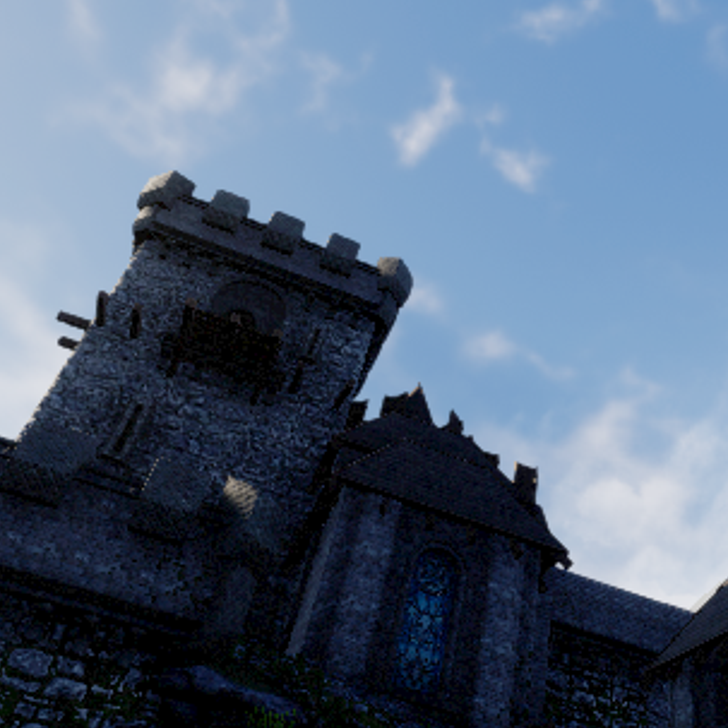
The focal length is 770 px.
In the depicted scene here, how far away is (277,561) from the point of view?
1024 inches

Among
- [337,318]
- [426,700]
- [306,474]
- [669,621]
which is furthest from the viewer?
[669,621]

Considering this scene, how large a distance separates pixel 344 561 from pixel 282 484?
24.7 feet

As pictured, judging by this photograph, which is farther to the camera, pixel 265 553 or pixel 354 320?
pixel 354 320

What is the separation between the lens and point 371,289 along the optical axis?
3313 cm

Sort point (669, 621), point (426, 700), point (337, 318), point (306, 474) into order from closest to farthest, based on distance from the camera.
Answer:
point (426, 700)
point (306, 474)
point (337, 318)
point (669, 621)

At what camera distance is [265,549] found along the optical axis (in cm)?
1996

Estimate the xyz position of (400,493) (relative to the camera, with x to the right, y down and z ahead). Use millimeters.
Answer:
(1124, 3585, 21547)

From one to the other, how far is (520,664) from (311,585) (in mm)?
6004

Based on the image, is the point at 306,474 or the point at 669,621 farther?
the point at 669,621

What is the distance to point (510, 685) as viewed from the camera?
19.5 metres

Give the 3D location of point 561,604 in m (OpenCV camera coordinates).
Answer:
(9.14, 10.94, 34.68)

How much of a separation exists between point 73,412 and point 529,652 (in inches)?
657

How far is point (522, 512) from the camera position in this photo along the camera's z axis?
2307 cm

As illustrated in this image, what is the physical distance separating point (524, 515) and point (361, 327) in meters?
12.3

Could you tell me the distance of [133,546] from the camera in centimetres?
1911

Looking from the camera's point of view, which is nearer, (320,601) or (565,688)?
(320,601)

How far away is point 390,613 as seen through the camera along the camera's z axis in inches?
787

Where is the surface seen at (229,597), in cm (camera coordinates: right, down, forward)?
(-300, 543, 1879)

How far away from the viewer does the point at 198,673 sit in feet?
57.0

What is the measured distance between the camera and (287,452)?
28297mm

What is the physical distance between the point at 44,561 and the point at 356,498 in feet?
25.0

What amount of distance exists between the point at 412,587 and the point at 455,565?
1459 mm
